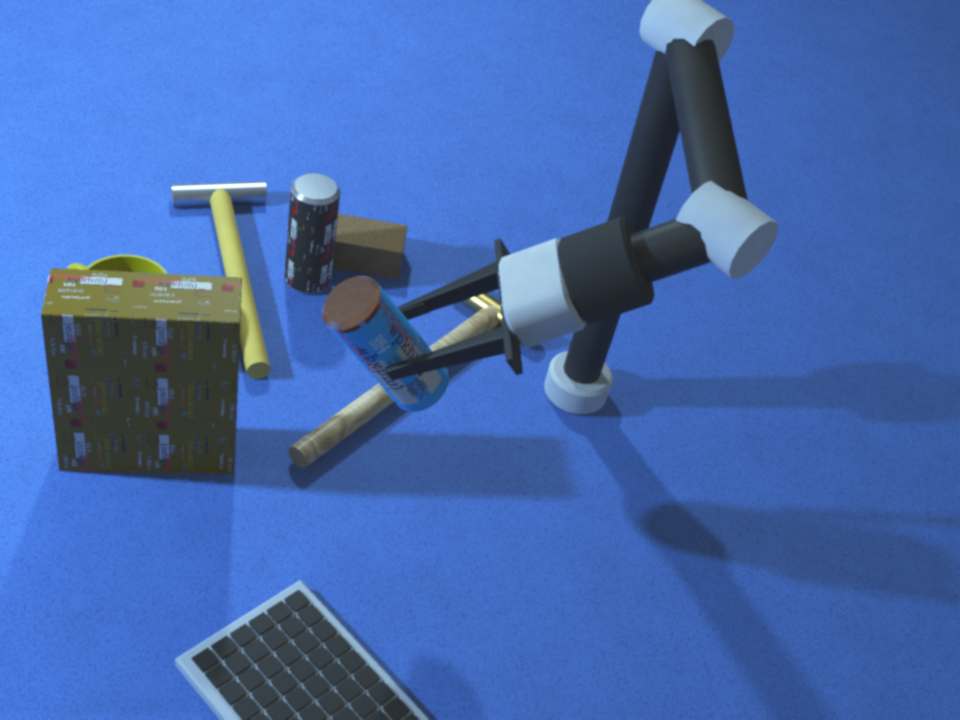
[request] Taking depth into account, what's the distance between the can at column 382, row 340 and the box at column 369, row 246? Tell me briefly.
[reply] Around 1.4 feet.
[request] closer to camera: the box at column 369, row 246 or pixel column 375, row 145? Answer in a sentence.
[reply] The nearer one is the box at column 369, row 246.
[request] From the camera, how far is the can at column 382, row 340? Answer in a sentence.
[reply] The depth is 3.2 feet.
